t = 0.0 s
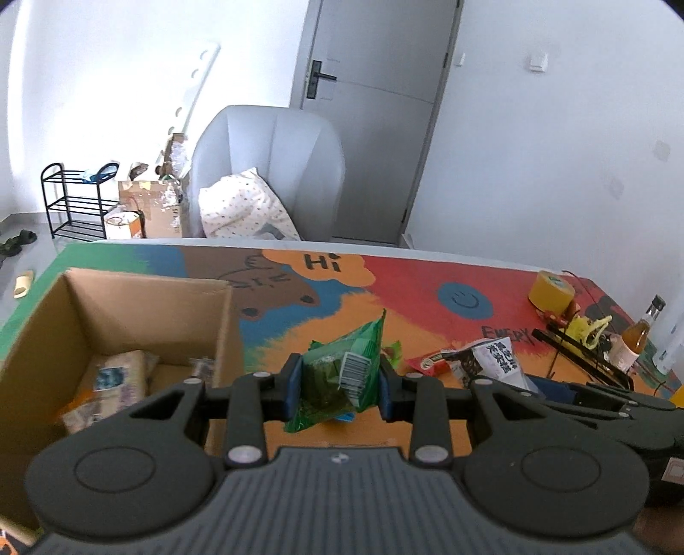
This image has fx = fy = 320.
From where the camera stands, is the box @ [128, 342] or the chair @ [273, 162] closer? box
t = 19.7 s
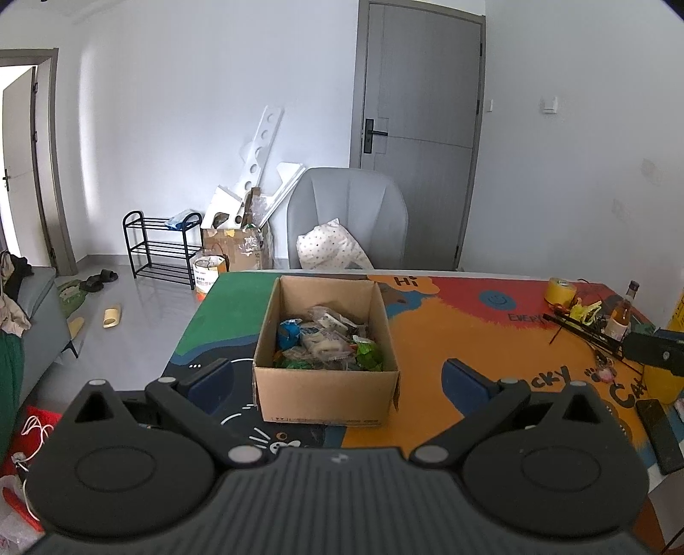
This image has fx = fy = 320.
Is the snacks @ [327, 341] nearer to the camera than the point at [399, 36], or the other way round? snacks @ [327, 341]
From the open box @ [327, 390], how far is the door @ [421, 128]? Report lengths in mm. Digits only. 1978
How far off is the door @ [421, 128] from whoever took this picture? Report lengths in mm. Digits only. 1842
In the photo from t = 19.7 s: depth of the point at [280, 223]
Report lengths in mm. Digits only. 2073
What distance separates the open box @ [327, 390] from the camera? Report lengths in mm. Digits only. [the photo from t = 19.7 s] 320
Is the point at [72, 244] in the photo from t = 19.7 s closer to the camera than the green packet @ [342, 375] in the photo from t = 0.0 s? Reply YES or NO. NO.
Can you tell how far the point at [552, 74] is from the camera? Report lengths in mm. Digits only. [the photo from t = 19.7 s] 955
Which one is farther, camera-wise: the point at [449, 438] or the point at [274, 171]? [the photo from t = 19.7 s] point at [274, 171]
